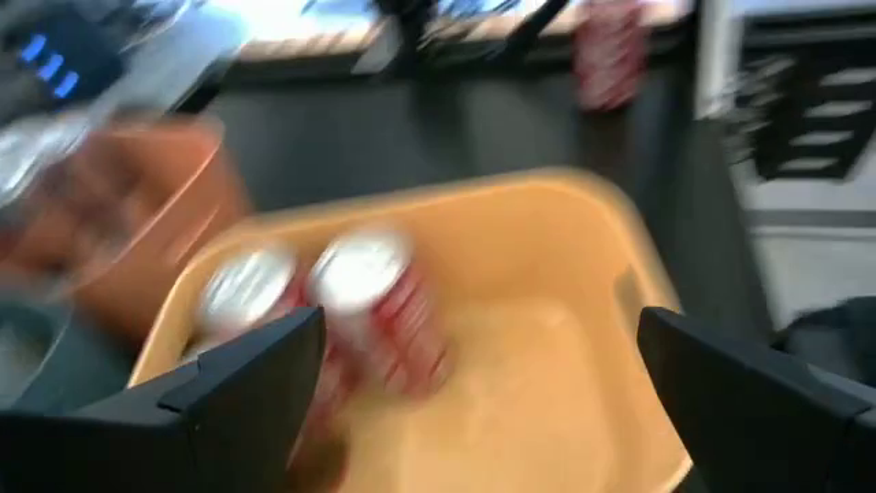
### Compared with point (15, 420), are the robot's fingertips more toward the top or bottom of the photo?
top

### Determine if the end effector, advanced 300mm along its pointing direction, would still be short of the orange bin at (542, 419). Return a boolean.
false

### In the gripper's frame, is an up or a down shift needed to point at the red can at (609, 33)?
up

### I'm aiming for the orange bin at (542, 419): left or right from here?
right

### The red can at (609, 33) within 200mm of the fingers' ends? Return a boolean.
false

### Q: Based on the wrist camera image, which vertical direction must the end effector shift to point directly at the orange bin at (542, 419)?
down

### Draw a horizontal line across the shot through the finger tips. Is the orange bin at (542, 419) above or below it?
below

